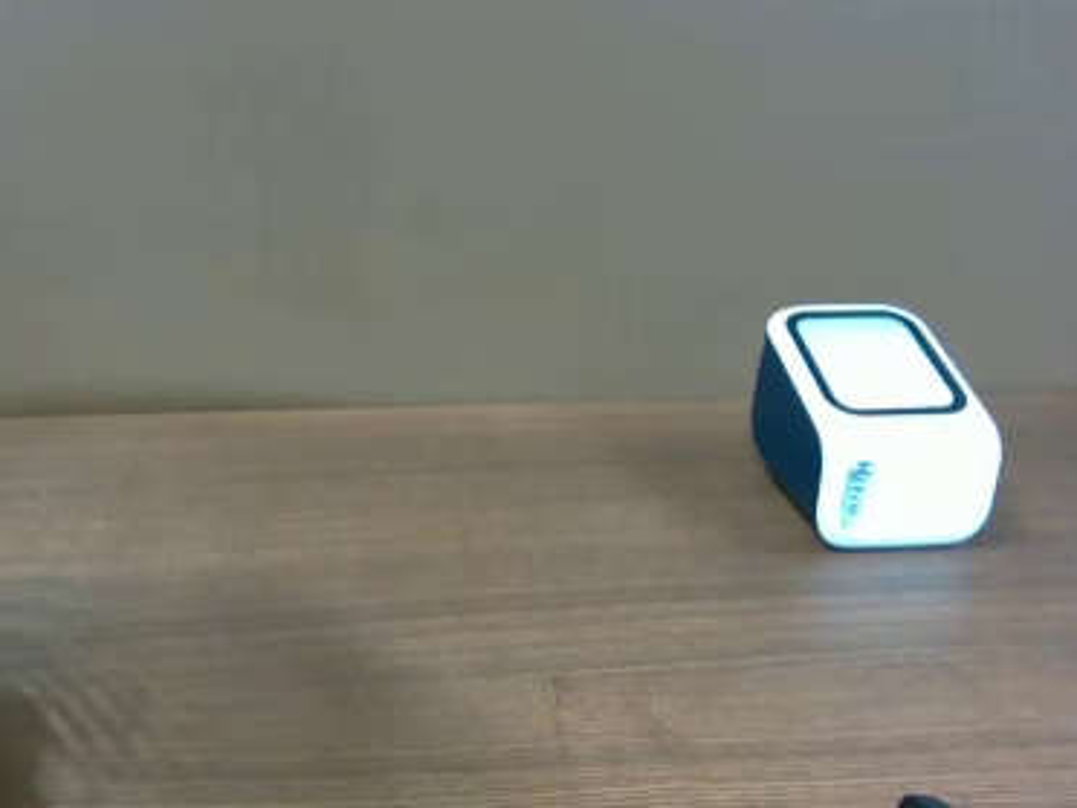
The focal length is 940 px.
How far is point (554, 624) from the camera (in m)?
0.417
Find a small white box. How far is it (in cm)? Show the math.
Position in the image: (878, 447)
Edges: (754, 425), (994, 425)
Span in pixels = 994 − 754 = 240 px
Actual span ≈ 11.6 cm
Depth = focal length × actual span / span in pixels = 940 × 11.6 / 240 = 45.4 cm
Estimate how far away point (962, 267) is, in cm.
59.8
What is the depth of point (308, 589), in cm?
44.3
